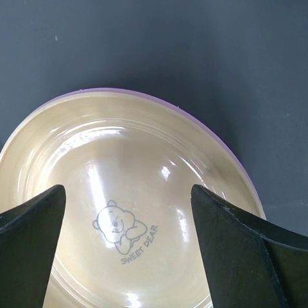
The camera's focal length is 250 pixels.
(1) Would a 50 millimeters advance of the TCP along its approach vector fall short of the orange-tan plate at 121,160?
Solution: no
